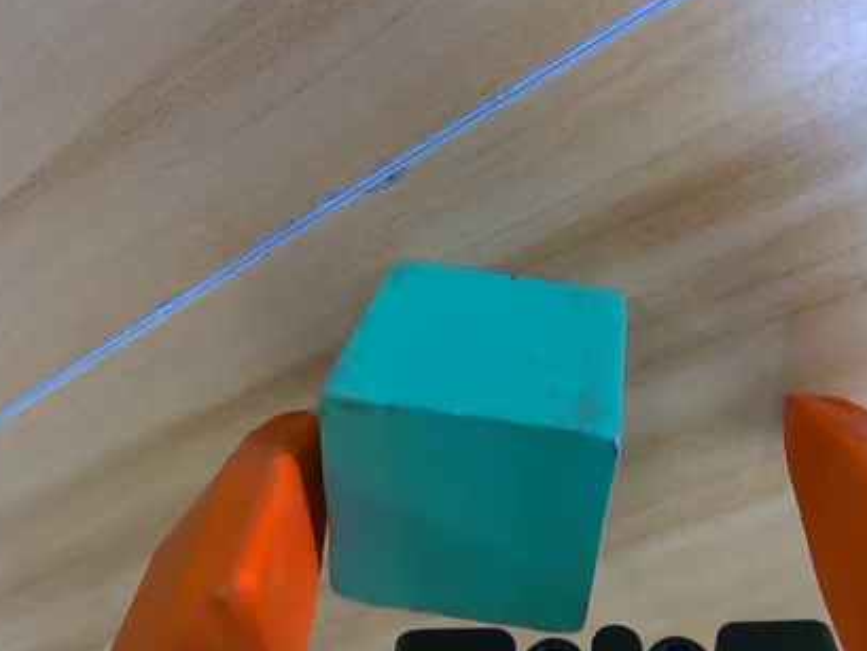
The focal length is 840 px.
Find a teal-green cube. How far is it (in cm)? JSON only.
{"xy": [475, 386], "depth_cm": 11.3}
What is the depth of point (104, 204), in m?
0.144
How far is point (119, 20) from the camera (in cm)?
12.6
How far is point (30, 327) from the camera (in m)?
0.162
